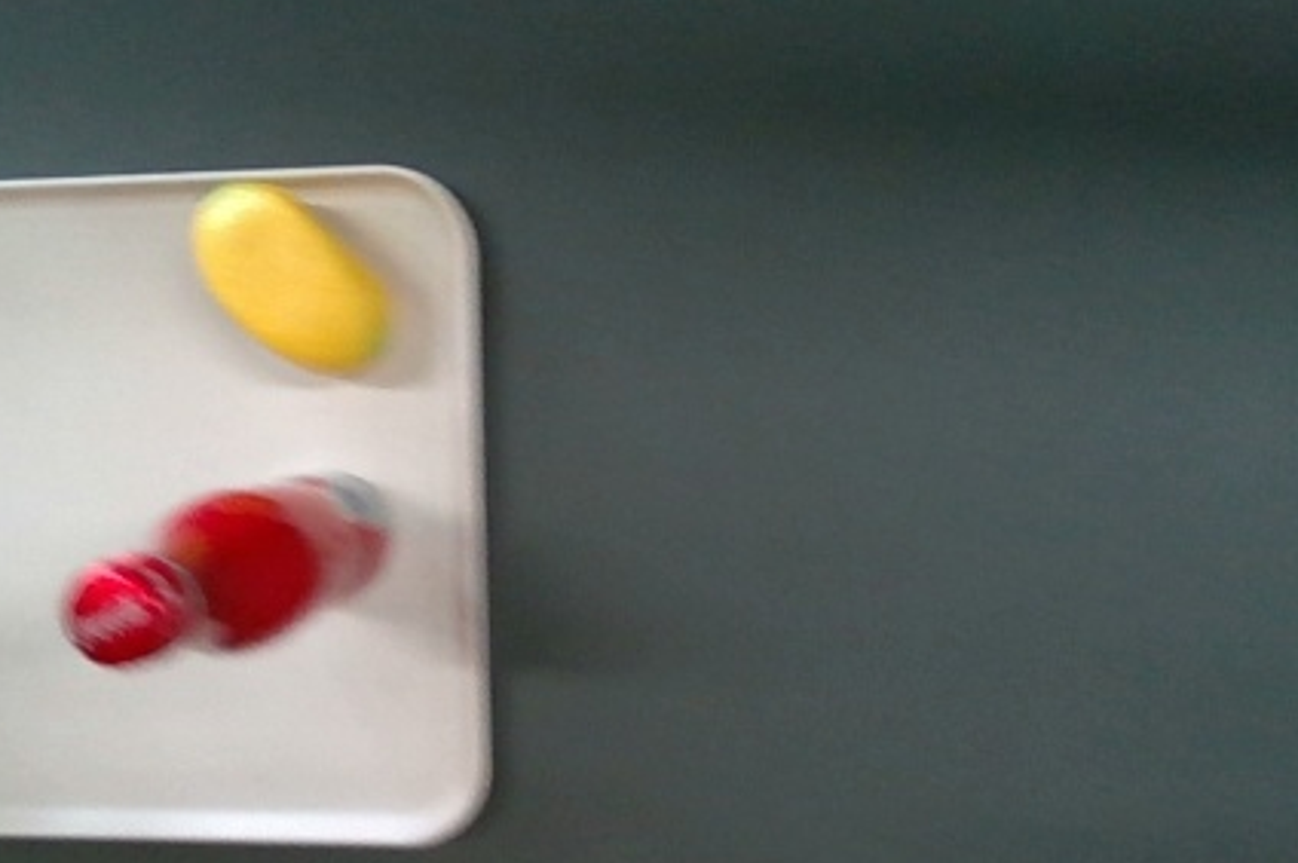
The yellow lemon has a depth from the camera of 41.7cm.
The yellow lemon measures 4.6cm across.
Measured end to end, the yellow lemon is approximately 8.1cm.
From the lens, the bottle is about 33.2cm away.
